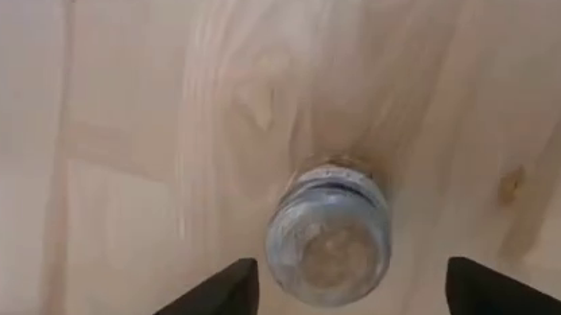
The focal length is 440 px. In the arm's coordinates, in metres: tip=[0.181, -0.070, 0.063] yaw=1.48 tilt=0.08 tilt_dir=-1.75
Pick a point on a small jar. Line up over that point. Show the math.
Small jar: at (328, 229)
Spot straight below the gripper: (347, 252)
Error right in the image ≈ -0.005 m
Error up in the image ≈ 0.007 m
Image right, in the arm's axes = (cos(yaw), sin(yaw)) = (cos(1.48), sin(1.48)) = (0.091, 0.996)
Image up, in the arm's axes = (-sin(yaw), cos(yaw)) = (-0.996, 0.091)
Move = error right × image right + error up × image up = -0.005 × (0.091, 0.996) + 0.007 × (-0.996, 0.091) = (-0.007, -0.004) m
New position = tip + move = (0.181, -0.070) + (-0.007, -0.004) = (0.174, -0.074) m
Distance to move = √((-0.007)² + (-0.004)²) = 0.008 m
Lined up already (within 0.02 m)? 0.008 < 0.02, so yes
